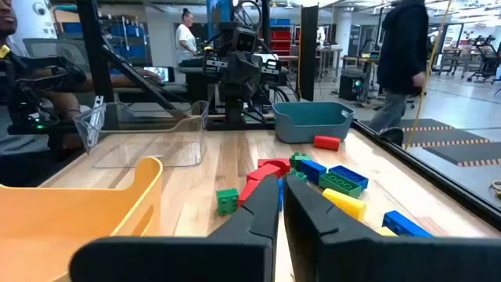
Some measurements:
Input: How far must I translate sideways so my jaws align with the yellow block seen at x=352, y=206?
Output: right: 131 mm
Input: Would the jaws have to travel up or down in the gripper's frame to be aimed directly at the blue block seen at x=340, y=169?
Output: down
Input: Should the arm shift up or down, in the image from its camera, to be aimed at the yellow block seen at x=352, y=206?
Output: down
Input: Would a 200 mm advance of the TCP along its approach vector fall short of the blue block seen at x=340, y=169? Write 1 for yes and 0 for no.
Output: 1
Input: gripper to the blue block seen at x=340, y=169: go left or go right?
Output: right
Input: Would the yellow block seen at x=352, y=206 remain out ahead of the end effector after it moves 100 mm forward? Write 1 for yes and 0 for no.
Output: 1
